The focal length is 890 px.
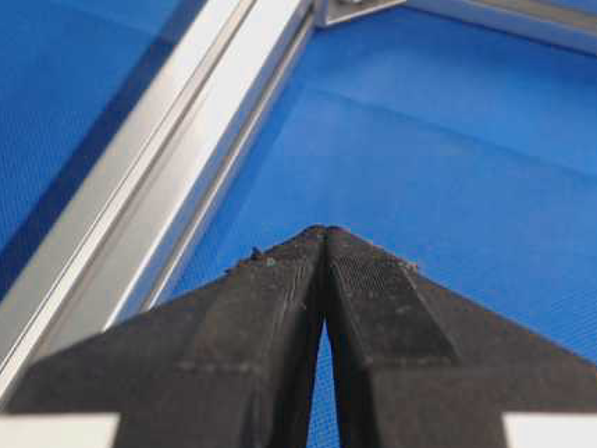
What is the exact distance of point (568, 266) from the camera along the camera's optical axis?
0.878ft

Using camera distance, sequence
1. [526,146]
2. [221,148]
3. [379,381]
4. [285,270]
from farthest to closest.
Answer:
[526,146], [221,148], [285,270], [379,381]

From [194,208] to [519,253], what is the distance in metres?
0.100

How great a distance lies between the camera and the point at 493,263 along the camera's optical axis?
267 millimetres

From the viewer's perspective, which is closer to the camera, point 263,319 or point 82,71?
point 263,319

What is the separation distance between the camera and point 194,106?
27.3cm

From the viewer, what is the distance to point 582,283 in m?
0.264

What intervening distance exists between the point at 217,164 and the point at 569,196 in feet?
0.375

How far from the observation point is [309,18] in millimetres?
324

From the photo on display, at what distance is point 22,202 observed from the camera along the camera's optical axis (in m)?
0.277

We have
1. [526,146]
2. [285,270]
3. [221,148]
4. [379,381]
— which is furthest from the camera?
[526,146]

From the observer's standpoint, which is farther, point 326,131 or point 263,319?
point 326,131

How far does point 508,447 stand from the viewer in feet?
0.223

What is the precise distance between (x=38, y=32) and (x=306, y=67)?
10.0 centimetres

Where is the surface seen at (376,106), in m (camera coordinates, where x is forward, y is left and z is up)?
(0.307, -0.027, 0.041)

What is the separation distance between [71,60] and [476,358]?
0.266 metres

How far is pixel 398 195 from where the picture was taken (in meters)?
0.283

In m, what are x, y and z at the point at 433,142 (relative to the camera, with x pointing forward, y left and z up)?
(0.298, -0.046, 0.027)

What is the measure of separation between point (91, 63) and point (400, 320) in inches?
9.80

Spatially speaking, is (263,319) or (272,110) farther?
(272,110)

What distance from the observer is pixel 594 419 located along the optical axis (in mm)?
70

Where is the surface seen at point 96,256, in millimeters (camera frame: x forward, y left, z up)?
(229, 52, -8)

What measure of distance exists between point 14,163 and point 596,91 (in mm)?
203
